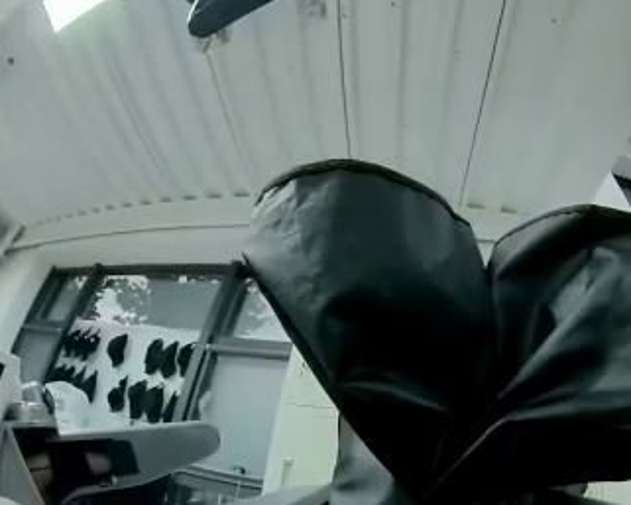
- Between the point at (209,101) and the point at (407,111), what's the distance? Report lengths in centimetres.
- 117.8 centimetres.
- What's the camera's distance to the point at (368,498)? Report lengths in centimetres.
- 6.7 centimetres.
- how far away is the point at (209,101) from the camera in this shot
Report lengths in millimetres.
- 1909 millimetres.
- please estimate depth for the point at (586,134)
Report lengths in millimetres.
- 1142 millimetres.
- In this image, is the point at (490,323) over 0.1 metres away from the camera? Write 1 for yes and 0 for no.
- 0
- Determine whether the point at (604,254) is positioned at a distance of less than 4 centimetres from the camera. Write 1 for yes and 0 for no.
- 0
